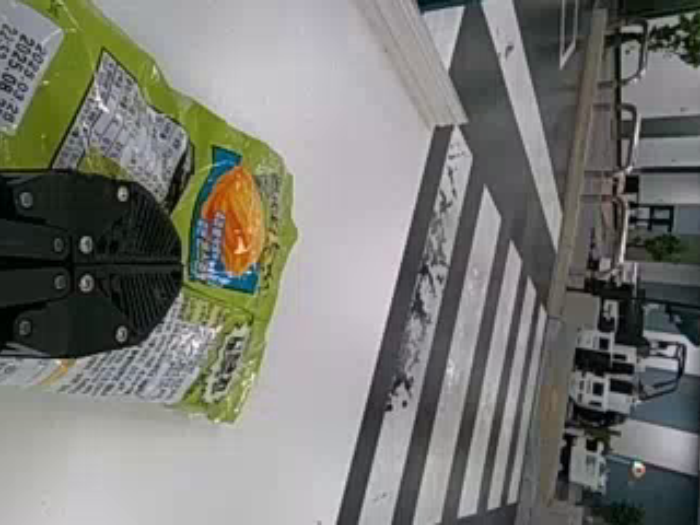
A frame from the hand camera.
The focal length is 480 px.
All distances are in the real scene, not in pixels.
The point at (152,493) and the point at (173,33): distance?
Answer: 0.26 m.
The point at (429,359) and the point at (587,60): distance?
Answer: 5.86 m.
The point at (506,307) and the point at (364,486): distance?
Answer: 2.48 m.
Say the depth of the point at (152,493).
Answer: 0.27 m.
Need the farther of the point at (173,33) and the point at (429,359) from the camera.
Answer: The point at (429,359).
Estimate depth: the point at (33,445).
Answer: 0.21 m.
